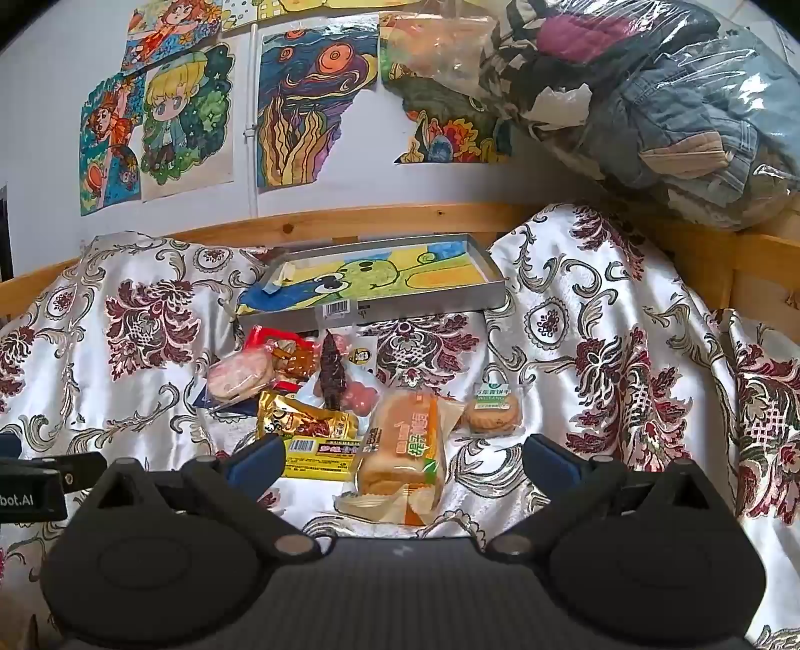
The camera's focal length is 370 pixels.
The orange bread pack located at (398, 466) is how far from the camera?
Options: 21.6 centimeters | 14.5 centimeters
21.6 centimeters
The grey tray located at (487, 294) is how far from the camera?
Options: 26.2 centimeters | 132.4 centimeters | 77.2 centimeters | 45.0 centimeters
45.0 centimeters
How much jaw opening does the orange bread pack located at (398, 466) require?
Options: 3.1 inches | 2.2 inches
2.2 inches
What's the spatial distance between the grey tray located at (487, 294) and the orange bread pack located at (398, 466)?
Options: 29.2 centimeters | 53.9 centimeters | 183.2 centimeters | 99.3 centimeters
29.2 centimeters
